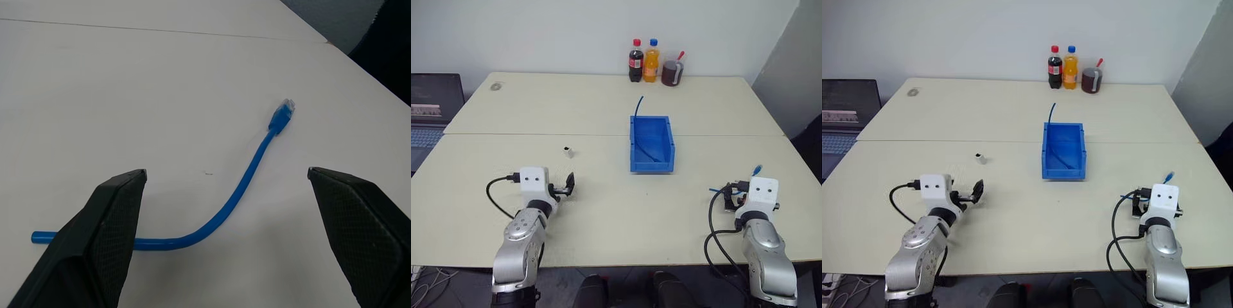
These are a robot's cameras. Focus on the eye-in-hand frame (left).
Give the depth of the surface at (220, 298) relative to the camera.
10.7cm
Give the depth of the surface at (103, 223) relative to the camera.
6.3cm
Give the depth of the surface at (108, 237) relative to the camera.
6.5cm
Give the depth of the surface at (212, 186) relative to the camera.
14.8cm
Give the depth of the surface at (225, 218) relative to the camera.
13.0cm
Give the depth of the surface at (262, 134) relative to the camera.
19.1cm
